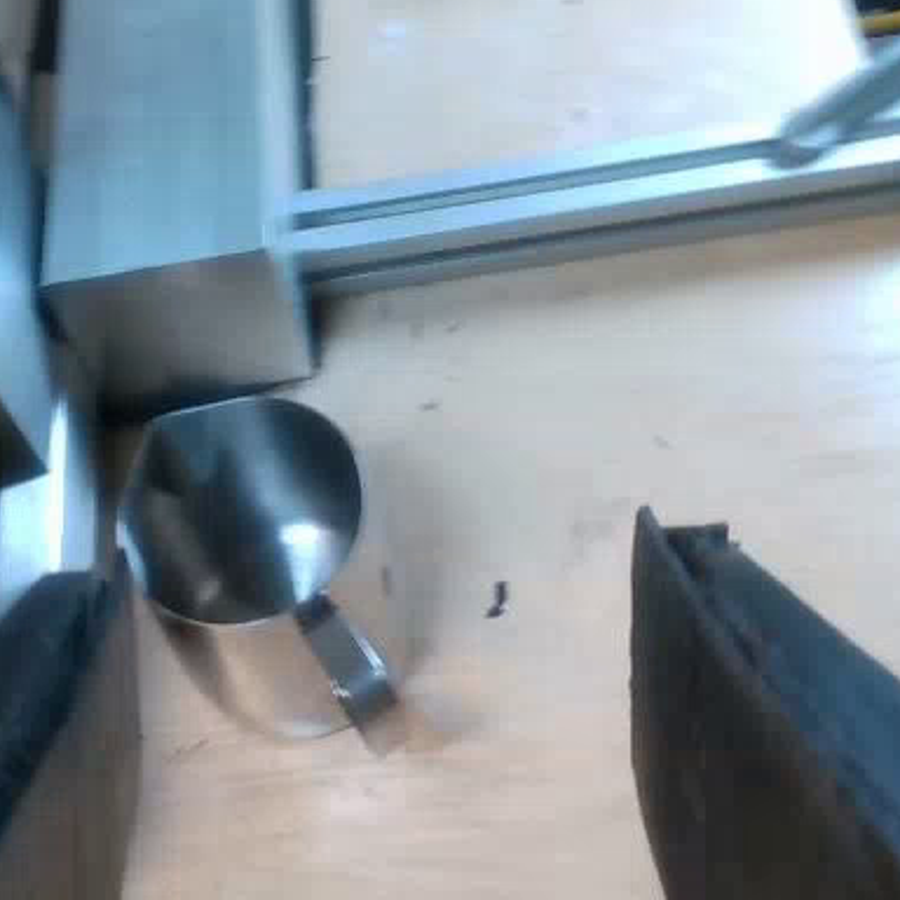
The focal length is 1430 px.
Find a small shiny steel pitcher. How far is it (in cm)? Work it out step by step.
Location: (254, 542)
Edge pixels: (226, 401), (297, 736)
Size in the image = sqrt((297 - 226)^2 + (736 - 401)^2) = 342 px
Actual size: about 10.8 cm
Distance from the camera = focal length * actual size / size in the image = 1430 * 10.8 / 342 = 45.2 cm
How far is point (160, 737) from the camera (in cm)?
46.2
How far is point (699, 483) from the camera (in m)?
0.477
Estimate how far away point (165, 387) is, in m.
0.515
